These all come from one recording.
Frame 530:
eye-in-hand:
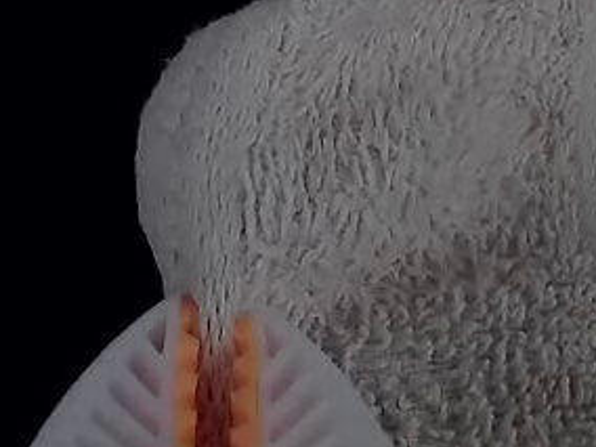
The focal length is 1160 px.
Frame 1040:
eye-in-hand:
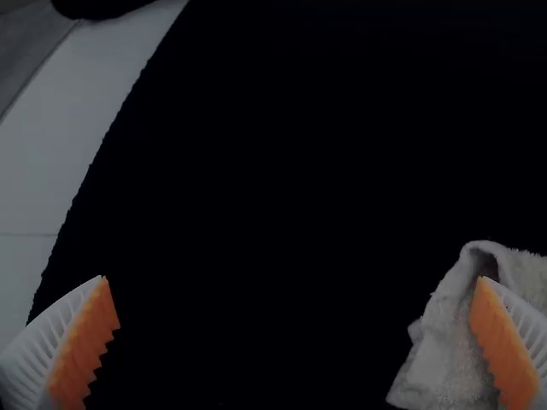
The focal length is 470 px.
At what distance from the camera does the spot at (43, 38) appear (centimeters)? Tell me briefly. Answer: Somewhere near 257.1 centimetres.
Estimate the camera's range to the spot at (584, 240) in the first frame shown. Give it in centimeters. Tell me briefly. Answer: Its depth is about 16.0 centimetres.
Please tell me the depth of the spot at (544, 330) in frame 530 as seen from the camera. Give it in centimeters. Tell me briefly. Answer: Its depth is about 15.8 centimetres.
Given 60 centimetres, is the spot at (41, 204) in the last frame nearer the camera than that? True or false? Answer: True.
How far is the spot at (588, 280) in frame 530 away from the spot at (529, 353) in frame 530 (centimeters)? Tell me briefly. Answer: Close to 1.3 centimetres.
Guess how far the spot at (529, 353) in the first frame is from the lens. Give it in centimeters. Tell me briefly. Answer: Maybe 15.7 centimetres.
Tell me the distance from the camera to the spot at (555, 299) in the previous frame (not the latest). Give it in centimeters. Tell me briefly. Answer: I'd say 15.8 centimetres.
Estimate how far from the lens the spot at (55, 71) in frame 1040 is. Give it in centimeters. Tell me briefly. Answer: Close to 55.1 centimetres.
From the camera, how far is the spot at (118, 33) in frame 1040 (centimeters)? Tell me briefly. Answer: That's 60.7 centimetres.
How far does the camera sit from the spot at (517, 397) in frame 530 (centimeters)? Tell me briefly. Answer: The depth is 15.6 centimetres.
